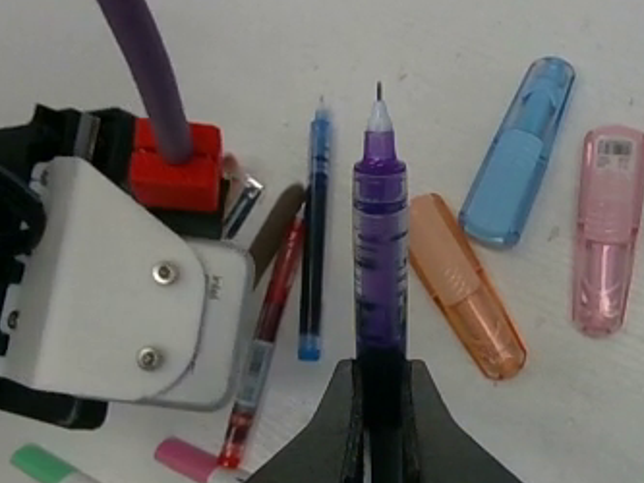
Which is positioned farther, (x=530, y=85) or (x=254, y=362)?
(x=254, y=362)

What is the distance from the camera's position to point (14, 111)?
1.394 feet

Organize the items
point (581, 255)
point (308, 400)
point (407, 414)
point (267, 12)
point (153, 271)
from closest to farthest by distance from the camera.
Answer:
1. point (407, 414)
2. point (153, 271)
3. point (581, 255)
4. point (308, 400)
5. point (267, 12)

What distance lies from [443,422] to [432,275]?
0.684ft

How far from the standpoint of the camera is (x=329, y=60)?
367mm

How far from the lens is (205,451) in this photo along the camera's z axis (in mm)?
350

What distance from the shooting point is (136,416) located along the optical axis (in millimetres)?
365

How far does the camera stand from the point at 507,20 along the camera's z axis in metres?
0.341

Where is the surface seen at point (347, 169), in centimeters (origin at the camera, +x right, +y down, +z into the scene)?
(1.2, -3.3, 35.3)

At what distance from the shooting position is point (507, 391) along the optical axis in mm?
309

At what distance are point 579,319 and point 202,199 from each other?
187 mm

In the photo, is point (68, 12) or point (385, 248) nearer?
point (385, 248)

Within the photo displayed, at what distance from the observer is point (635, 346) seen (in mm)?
295

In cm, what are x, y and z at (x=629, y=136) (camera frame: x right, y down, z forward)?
(12.5, -4.3, 30.1)

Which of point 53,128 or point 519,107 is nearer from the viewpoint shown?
point 53,128

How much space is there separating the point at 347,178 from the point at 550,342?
0.118 meters

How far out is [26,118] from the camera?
42.1 centimetres

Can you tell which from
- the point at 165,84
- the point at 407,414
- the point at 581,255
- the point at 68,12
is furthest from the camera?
the point at 68,12

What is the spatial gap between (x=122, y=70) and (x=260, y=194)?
118mm

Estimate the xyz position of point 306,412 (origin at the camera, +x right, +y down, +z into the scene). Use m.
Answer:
(-0.007, 0.076, 0.337)

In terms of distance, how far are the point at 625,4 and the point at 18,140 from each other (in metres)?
0.251

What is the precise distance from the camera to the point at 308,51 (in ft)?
1.220

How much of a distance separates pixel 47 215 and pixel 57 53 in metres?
0.257
